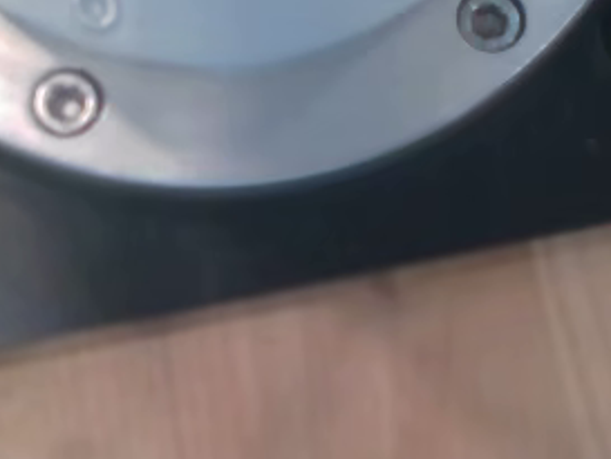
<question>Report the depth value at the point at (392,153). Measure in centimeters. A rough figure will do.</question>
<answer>Around 16 centimeters</answer>
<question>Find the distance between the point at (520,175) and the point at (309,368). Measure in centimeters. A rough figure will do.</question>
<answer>Around 4 centimeters</answer>
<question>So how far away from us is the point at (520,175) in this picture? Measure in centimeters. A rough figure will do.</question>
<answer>Around 18 centimeters</answer>
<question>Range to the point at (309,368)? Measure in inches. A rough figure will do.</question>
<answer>Around 7 inches</answer>
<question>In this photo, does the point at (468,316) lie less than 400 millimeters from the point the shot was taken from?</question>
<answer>Yes</answer>
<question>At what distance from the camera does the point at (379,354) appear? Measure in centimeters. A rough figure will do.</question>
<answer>Around 18 centimeters</answer>
